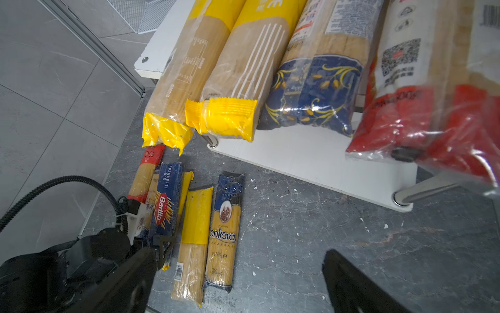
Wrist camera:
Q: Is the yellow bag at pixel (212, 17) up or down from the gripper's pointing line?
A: up
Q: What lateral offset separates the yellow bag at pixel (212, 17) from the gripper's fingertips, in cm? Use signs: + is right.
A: -2.9
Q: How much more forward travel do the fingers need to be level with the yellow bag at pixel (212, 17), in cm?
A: 19.2
